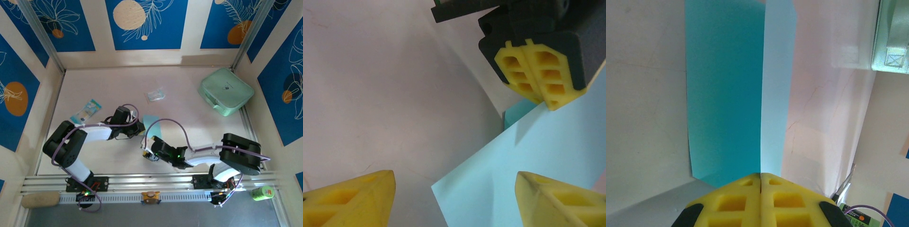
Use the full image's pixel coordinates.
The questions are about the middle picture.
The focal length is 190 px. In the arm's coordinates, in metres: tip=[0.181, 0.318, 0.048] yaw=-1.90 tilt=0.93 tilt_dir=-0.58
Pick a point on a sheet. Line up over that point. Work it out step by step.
Sheet: at (526, 155)
Going straight down, the gripper lands at: (438, 183)
Error right in the image: about 0.056 m
Error up in the image: about 0.018 m
Image right, in the arm's axes = (cos(yaw), sin(yaw)) = (cos(-1.90), sin(-1.90)) = (-0.323, -0.946)
Image up, in the arm's axes = (-sin(yaw), cos(yaw)) = (0.946, -0.323)
Move = error right * image right + error up * image up = 0.056 * (-0.323, -0.946) + 0.018 * (0.946, -0.323) = (-0.001, -0.059) m
Target = tip + move = (0.181, 0.318) + (-0.001, -0.059) = (0.180, 0.259) m
Distance to move = sqrt((-0.001)^2 + (-0.059)^2) = 0.059 m
Lined up before moving (within 0.02 m)? 0.059 >= 0.02, so no
